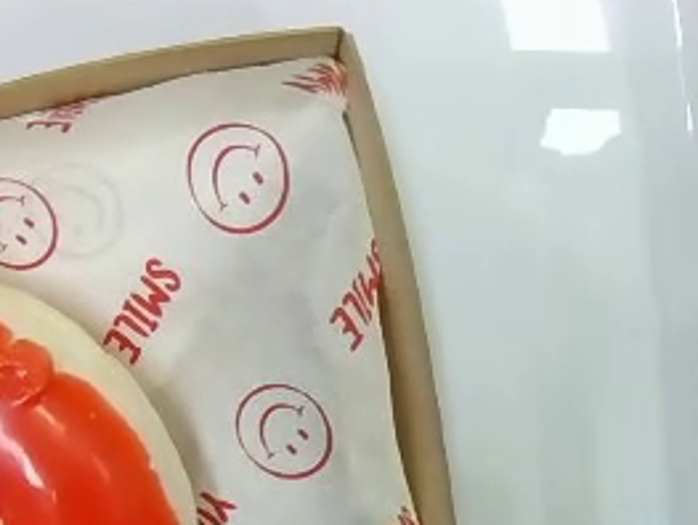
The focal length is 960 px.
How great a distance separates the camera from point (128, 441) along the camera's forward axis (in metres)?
0.142

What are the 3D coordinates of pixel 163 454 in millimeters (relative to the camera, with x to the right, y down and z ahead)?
(-30, 30, 150)

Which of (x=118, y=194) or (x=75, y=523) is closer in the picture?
(x=75, y=523)

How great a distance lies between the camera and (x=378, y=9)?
5.91 inches

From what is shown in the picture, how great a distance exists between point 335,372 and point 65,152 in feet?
0.197

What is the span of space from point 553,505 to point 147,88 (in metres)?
0.098

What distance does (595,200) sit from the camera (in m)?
0.149

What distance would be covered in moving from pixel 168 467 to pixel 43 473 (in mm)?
22

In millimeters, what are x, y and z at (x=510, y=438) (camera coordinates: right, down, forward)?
(27, 29, 159)

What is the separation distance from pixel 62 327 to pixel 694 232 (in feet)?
0.334

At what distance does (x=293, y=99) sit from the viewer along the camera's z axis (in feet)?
0.505

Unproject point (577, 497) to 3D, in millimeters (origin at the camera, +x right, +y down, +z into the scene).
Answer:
(39, 40, 158)

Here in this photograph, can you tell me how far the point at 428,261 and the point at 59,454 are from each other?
65mm

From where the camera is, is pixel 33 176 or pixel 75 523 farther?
pixel 33 176

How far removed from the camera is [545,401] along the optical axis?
0.156m

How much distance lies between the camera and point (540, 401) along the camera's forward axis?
15.7cm

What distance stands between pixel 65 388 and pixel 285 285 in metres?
0.040

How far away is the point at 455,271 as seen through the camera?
0.155 meters

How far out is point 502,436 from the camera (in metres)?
0.159

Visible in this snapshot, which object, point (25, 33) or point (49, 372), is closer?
point (49, 372)

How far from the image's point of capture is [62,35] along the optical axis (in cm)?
15.9
